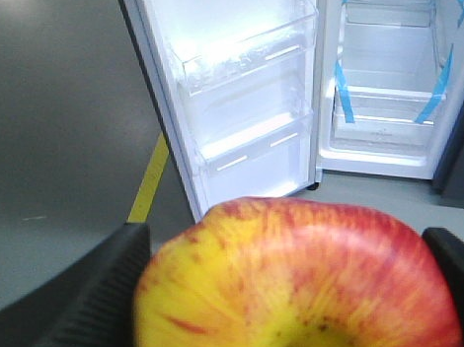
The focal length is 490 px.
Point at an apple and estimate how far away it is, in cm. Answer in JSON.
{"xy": [299, 297], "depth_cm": 9.1}
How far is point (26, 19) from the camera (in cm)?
212.2
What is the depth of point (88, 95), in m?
1.828
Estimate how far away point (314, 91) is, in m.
1.145
